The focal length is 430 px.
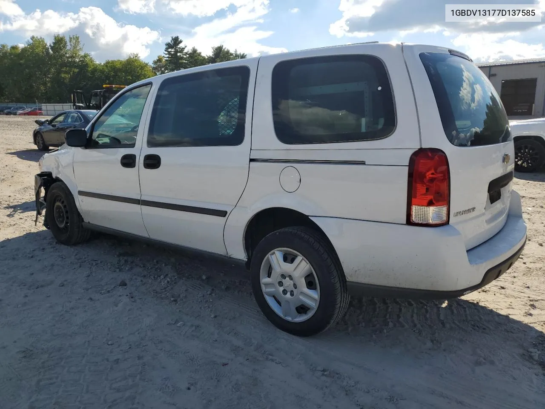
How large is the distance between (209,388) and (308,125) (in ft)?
5.86

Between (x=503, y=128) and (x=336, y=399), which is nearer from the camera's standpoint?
(x=336, y=399)

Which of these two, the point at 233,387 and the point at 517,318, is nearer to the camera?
the point at 233,387

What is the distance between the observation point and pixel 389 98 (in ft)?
8.46

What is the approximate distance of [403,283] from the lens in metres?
2.60

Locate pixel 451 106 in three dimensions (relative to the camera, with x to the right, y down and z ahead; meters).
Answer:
(1.10, -0.60, 2.60)

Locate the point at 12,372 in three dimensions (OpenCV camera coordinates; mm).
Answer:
(-1646, 1067, 2693)

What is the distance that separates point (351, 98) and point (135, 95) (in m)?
2.41

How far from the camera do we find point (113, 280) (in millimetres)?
4129

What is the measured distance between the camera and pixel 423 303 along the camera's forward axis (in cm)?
353

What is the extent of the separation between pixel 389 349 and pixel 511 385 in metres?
0.74

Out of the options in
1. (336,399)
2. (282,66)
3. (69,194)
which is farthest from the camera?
(69,194)

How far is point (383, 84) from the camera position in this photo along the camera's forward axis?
8.57 ft

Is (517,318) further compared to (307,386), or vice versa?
(517,318)

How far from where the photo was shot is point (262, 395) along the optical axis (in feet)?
8.14

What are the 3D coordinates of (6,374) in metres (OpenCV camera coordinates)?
(-1.67, 1.07, 2.68)

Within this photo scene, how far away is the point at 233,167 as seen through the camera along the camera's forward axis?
10.6 feet

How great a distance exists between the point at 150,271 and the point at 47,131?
12828 millimetres

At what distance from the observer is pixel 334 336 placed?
3100 mm

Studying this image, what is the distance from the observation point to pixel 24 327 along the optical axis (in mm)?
3242

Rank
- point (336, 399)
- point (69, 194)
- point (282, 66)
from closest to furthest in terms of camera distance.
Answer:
1. point (336, 399)
2. point (282, 66)
3. point (69, 194)

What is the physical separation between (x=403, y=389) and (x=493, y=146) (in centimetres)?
166

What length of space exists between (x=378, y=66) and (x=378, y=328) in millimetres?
1873
